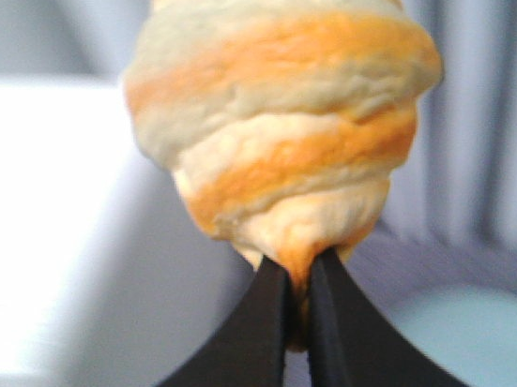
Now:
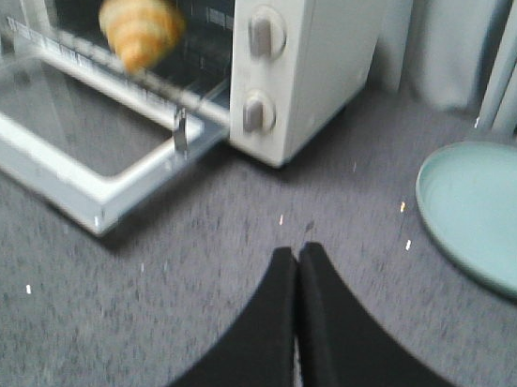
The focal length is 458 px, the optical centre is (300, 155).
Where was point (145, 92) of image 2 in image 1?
out of view
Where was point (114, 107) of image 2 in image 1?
out of view
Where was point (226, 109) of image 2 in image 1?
out of view
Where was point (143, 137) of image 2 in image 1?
out of view
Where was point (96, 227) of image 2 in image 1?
out of view
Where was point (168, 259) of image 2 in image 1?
out of view
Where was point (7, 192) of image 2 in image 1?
out of view
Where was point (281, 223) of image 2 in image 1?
out of view
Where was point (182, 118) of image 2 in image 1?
out of view
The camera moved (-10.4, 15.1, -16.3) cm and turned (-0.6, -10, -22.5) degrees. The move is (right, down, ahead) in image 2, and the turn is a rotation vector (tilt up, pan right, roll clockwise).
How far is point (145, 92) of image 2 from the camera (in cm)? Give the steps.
In image 1: out of view, so can't triangulate
Depth by eye ≈ 49.0 cm
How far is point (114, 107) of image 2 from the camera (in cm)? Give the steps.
In image 1: out of view, so can't triangulate
Depth by eye ≈ 52.7 cm
